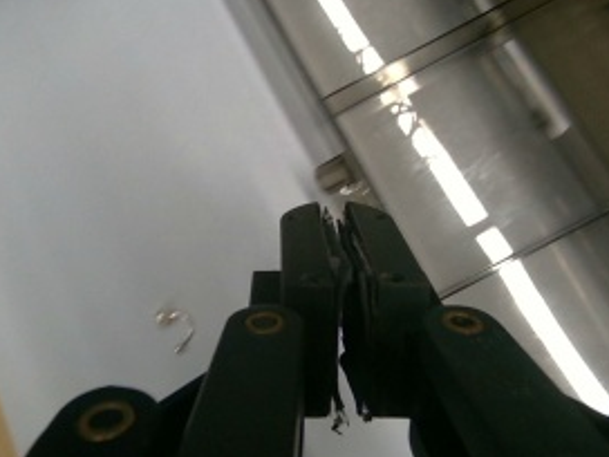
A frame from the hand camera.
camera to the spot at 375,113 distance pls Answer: About 0.172 m from the camera.
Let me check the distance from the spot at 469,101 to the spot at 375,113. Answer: Straight line: 0.033 m.
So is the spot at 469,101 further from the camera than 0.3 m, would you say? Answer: No.
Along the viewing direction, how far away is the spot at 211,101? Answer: The spot at 211,101 sits about 0.178 m away.
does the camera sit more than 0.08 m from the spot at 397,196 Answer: Yes.
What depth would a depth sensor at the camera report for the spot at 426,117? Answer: Roughly 0.171 m.
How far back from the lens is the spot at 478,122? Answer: It's about 0.169 m away.
